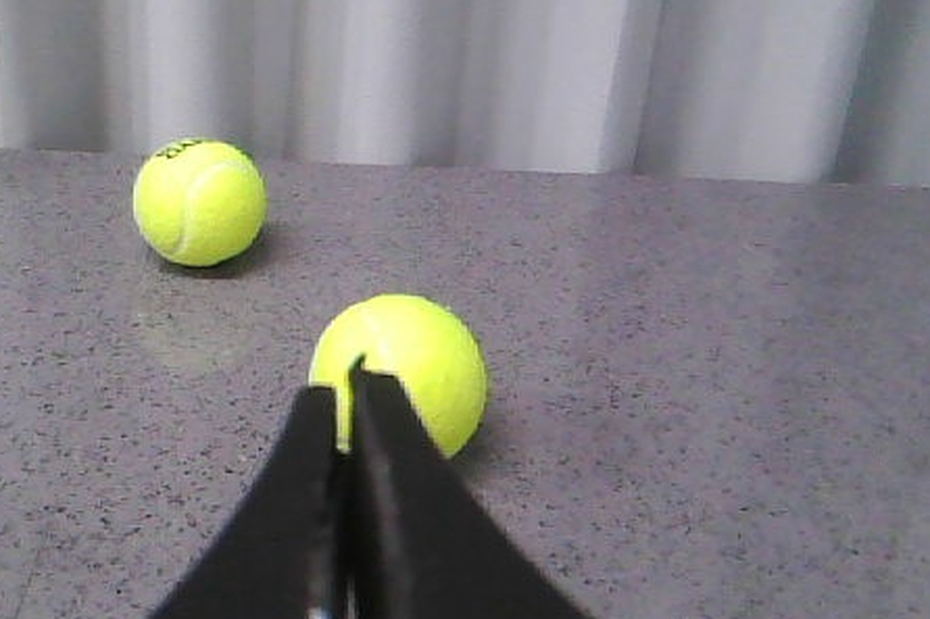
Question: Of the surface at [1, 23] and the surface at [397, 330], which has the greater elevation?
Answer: It's the surface at [1, 23].

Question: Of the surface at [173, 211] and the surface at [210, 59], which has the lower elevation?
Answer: The surface at [173, 211] is lower.

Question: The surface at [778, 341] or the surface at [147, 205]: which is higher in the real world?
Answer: It's the surface at [147, 205].

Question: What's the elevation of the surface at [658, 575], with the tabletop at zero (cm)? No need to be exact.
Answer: Its height is 0 cm.

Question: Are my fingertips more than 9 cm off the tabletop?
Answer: yes

